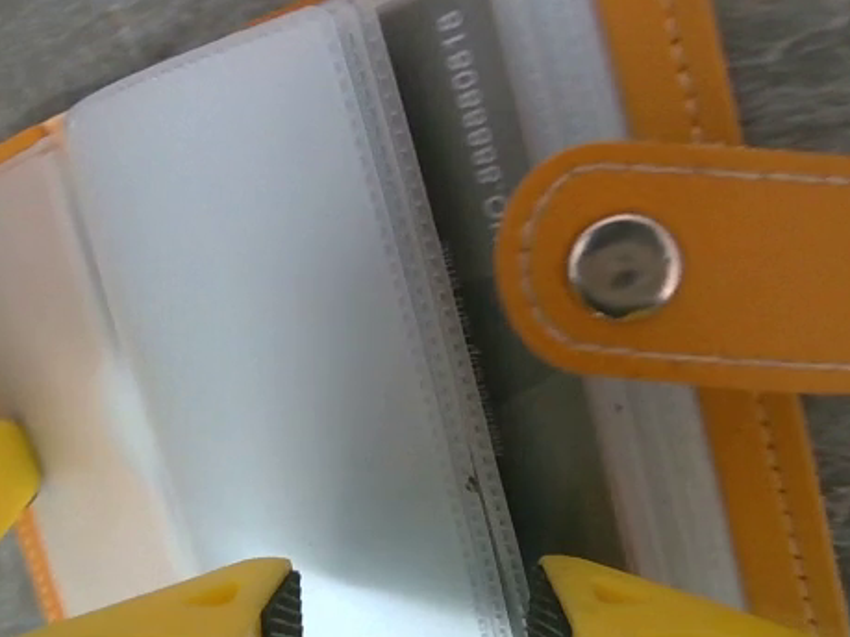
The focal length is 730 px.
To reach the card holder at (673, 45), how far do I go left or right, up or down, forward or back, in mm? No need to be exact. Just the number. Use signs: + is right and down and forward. [+29, -64, +18]
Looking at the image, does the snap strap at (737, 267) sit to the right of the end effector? yes
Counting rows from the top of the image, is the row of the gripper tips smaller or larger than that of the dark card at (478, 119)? larger
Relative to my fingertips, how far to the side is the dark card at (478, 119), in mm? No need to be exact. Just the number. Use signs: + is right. +8
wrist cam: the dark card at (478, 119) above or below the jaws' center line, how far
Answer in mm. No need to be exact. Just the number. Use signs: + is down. -55
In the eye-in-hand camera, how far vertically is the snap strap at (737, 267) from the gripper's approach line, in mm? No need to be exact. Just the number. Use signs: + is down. -45
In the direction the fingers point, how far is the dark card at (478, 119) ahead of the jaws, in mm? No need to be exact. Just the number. 23
